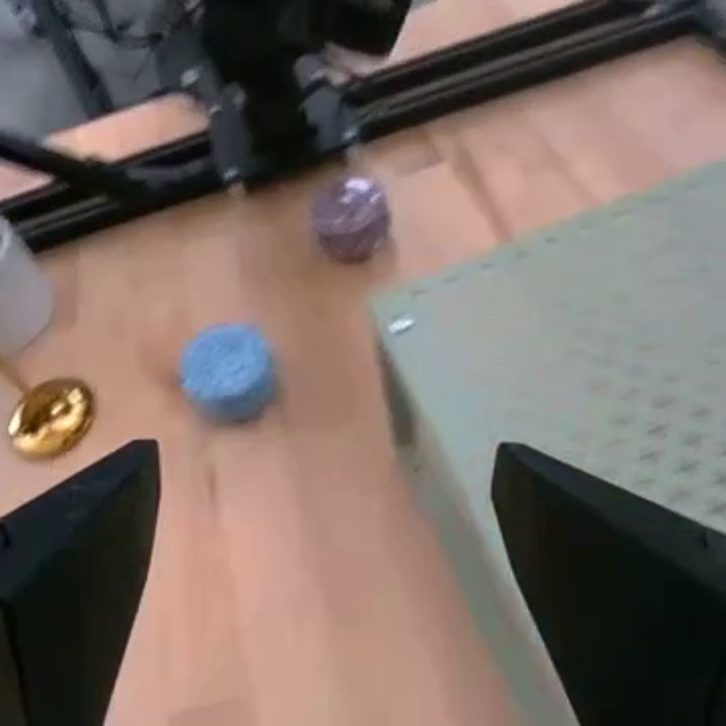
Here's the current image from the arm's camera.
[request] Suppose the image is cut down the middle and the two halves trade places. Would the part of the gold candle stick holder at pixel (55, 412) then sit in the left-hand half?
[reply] No
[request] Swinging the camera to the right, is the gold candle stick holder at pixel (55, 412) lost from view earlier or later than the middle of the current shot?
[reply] Earlier
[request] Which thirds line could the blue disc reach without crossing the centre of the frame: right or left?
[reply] Left
